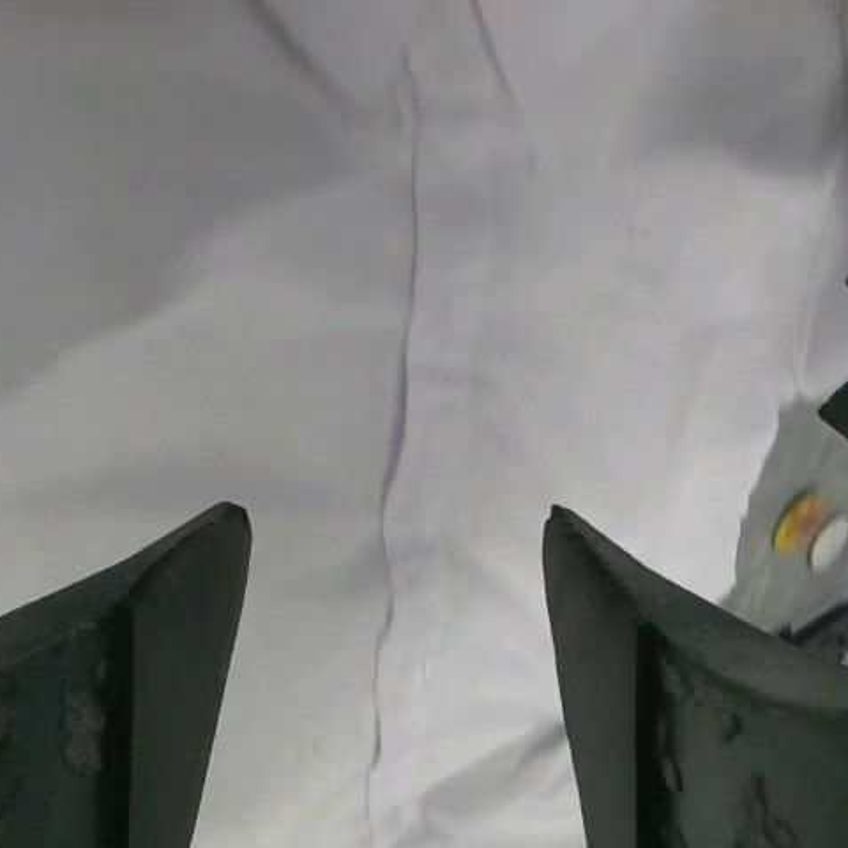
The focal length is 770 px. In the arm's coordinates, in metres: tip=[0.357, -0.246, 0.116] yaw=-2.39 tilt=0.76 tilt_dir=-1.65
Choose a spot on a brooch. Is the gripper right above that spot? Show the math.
Brooch: pixel (797, 522)
Going straight down, the gripper lands at: (207, 373)
Gap right in the image ≈ 0.370 m
Gap up in the image ≈ -0.169 m
Image right, in the arm's axes = (cos(yaw), sin(yaw)) = (cos(-2.39), sin(-2.39)) = (-0.731, -0.683)
Image up, in the arm's axes = (-sin(yaw), cos(yaw)) = (0.683, -0.731)
Move = gap right × image right + gap up × image up = 0.370 × (-0.731, -0.683) + (-0.169) × (0.683, -0.731) = (-0.386, -0.129) m
Target = tip + move = (0.357, -0.246) + (-0.386, -0.129) = (-0.029, -0.375) m
Length of the move = √((-0.386)² + (-0.129)²) = 0.407 m
Lined up (within 0.02 m)? 0.407 ≥ 0.02, so no
